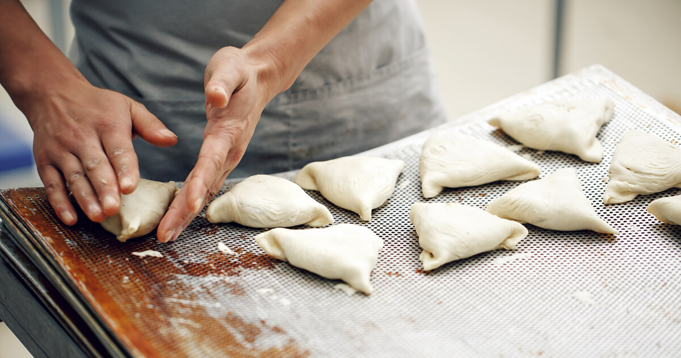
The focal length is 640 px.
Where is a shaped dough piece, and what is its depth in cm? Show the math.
Location: (551, 204)
Edge pixels: (492, 200), (616, 230)
Span in the image = √((616 - 492)² + (230 - 200)²) = 128 px
Physical span ≈ 12.5 cm
Depth = focal length · physical span / span in the image = 640 · 12.5 / 128 = 62.5 cm
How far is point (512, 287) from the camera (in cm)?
55.4
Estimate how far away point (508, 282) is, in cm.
55.9
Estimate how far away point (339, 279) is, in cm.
56.7
